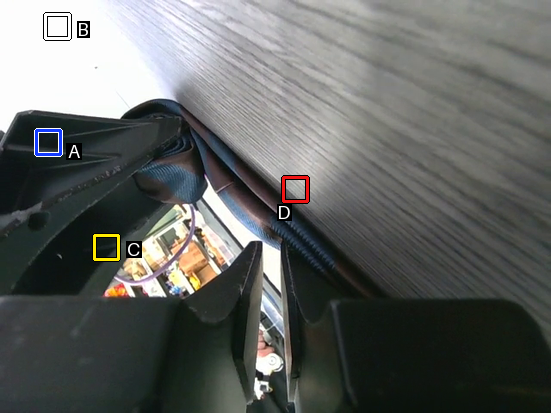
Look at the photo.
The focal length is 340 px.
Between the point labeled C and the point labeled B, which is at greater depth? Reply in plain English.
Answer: Checking the point labeled C against the point labeled B, the farther from the camera turns out to be the point labeled B.
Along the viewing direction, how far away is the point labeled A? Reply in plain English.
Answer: The depth of the point labeled A is 17.5 cm.
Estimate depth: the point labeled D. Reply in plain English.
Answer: The point labeled D is at a depth of 11.1 cm.
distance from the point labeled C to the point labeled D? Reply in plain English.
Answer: Measured point to point, the point labeled C and the point labeled D are 12.9 cm apart.
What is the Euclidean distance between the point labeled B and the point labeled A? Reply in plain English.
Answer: The real-world distance between the point labeled B and the point labeled A is approximately 60.0 cm.
